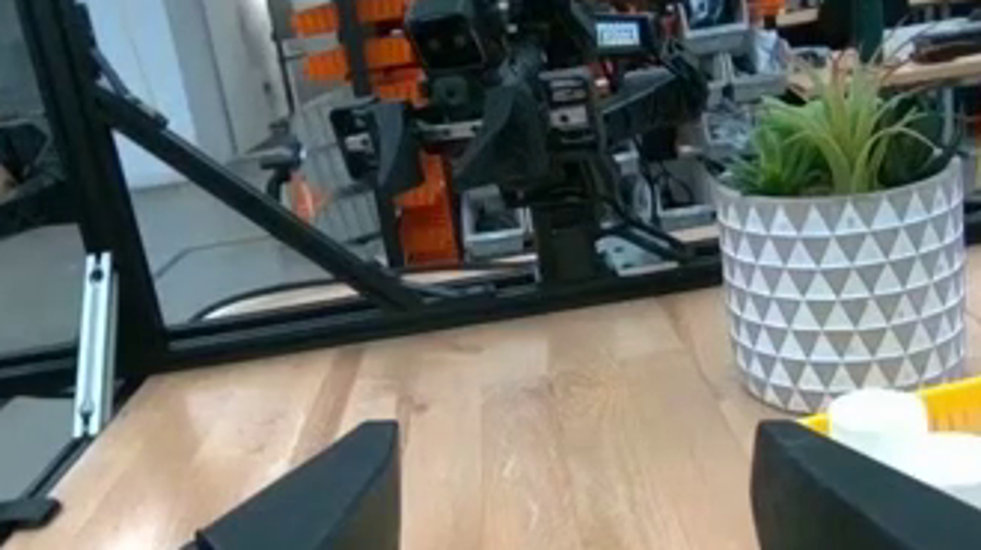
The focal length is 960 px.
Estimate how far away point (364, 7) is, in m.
2.422
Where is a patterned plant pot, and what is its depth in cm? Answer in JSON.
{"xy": [842, 263], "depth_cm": 49.8}
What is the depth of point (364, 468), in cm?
9.0
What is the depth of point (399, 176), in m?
0.616
